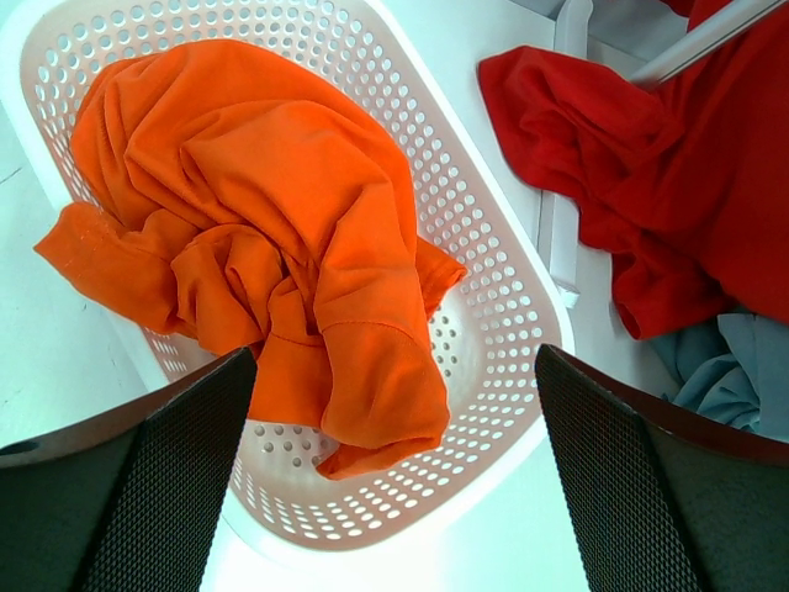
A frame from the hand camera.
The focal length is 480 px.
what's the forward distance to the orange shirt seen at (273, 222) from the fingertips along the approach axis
About 11.8 cm along the axis.
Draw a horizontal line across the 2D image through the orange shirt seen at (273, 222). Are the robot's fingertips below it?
Yes.
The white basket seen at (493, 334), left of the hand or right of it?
Easy: right.
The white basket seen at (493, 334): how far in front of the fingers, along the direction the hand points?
About 13.0 cm, forward only.
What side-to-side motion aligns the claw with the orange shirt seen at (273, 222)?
Roughly 6.6 cm to the left for the orange shirt seen at (273, 222).
